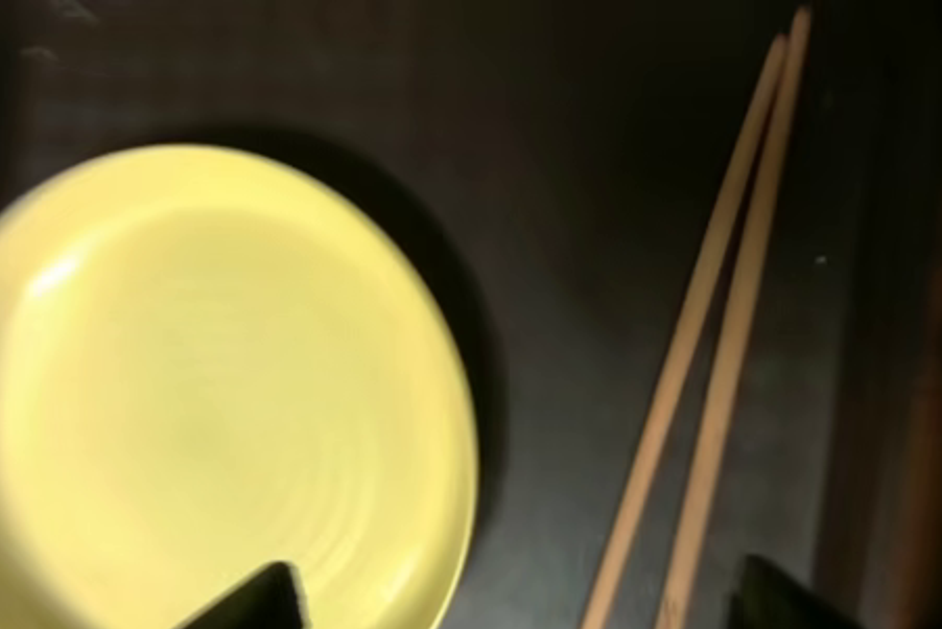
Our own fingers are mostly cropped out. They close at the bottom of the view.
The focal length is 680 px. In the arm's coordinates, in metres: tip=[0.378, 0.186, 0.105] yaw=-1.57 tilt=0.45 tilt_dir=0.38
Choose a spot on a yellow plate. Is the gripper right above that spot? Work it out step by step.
Yellow plate: pixel (191, 414)
Going straight down, the gripper lands at: (568, 488)
Gap right in the picture ≈ -0.123 m
Gap up in the picture ≈ 0.019 m
Picture right, in the arm's axes = (cos(yaw), sin(yaw)) = (cos(-1.57), sin(-1.57)) = (0.001, -1.000)
Picture up, in the arm's axes = (-sin(yaw), cos(yaw)) = (1.000, 0.001)
Move = gap right * picture right + gap up * picture up = -0.123 * (0.001, -1.000) + 0.019 * (1.000, 0.001) = (0.019, 0.123) m
New position = tip + move = (0.378, 0.186) + (0.019, 0.123) = (0.397, 0.309) m
Distance to move = sqrt(0.019^2 + 0.123^2) = 0.124 m
Lined up (within 0.02 m)? 0.124 >= 0.02, so no
